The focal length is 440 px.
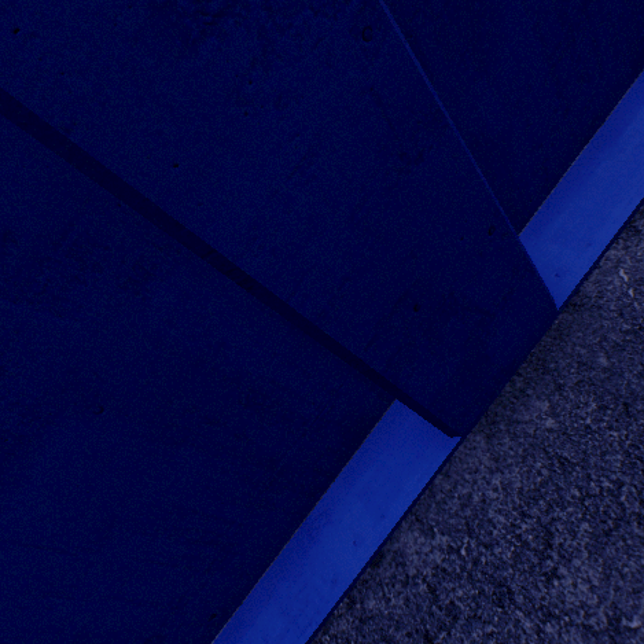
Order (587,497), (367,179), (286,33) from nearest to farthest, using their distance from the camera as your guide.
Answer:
(286,33) < (367,179) < (587,497)

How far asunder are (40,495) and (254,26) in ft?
6.65

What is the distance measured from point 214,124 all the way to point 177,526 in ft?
6.93

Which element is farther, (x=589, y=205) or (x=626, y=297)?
(x=589, y=205)

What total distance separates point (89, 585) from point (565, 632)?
2247mm

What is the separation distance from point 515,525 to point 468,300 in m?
1.16

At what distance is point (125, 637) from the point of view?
2488 mm

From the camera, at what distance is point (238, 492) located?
8.30 ft

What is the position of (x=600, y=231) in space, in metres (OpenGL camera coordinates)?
(1.61, 0.53, -2.73)

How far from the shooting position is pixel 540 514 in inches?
89.7

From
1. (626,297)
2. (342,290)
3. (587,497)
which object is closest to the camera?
(342,290)

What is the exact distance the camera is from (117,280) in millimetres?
1695

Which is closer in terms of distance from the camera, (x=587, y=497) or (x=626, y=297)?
(x=587, y=497)

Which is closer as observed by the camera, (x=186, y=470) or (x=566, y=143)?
(x=186, y=470)

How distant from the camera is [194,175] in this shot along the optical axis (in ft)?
4.02

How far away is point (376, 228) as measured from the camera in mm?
1680

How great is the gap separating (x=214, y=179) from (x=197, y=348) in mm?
966

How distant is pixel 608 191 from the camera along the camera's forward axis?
2.81 m

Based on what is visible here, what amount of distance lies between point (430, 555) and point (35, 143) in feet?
8.70

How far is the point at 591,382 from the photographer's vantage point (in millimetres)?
2424

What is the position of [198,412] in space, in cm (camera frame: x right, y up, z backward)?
(-62, -45, -216)

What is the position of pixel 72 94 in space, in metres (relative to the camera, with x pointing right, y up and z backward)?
(-0.60, 0.55, -0.99)

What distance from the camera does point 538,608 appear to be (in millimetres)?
2113
